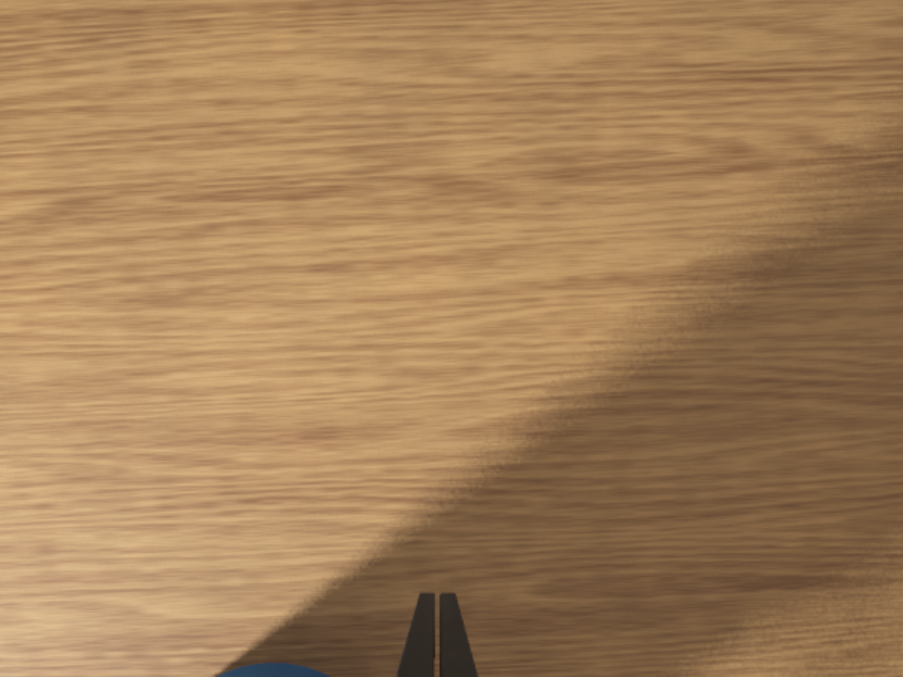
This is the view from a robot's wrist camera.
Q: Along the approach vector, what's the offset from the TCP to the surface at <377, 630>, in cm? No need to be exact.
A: The approach-axis offset between the TCP and the surface at <377, 630> is 8 cm.
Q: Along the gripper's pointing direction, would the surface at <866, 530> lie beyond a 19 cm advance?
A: no
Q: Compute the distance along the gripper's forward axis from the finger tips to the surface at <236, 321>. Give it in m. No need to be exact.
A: For the fingertips to be even with the surface at <236, 321>, the arm must advance 0.07 m.
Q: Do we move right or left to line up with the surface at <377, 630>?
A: In the photo, the surface at <377, 630> is found to the left of the gripper.
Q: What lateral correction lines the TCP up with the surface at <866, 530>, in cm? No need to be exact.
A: The arm's lateral step to align the jaws with the surface at <866, 530> is 15 cm to the right.
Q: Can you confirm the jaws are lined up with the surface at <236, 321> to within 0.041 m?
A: no
